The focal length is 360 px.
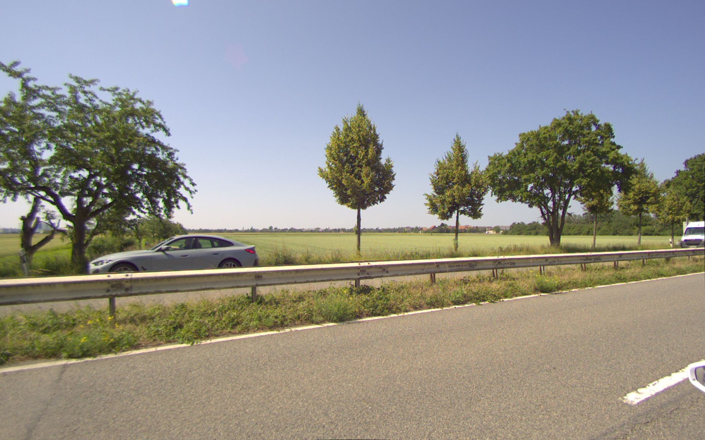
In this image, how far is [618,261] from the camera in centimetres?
1329

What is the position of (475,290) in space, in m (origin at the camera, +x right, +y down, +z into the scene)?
(2.48, 1.35, 7.47)

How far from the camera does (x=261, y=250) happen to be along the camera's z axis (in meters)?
12.1

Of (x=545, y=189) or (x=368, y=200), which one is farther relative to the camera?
(x=545, y=189)

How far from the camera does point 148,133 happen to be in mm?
15088

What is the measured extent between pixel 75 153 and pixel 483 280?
1491cm

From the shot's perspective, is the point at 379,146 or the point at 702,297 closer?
the point at 702,297

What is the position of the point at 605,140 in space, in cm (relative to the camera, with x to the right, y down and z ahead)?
(2053, -648, 2969)

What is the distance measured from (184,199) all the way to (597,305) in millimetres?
19020

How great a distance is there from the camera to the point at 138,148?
14663 mm

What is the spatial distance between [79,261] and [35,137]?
4851 mm

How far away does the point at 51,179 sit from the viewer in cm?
1606

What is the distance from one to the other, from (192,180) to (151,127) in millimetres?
4034

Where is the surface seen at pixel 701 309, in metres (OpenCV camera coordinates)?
(6.43, 1.56, 6.71)

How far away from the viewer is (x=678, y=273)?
11.7 meters

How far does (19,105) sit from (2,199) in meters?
4.44

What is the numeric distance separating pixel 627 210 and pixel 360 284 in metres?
50.4

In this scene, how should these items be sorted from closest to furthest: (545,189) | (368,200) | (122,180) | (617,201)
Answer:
1. (122,180)
2. (368,200)
3. (545,189)
4. (617,201)

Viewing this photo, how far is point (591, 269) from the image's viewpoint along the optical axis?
1074 centimetres

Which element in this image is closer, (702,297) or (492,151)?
(702,297)

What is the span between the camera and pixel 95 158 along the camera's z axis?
16.2 metres

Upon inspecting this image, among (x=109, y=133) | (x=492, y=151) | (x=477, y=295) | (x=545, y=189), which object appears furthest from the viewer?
(x=492, y=151)

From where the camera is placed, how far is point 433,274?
891cm
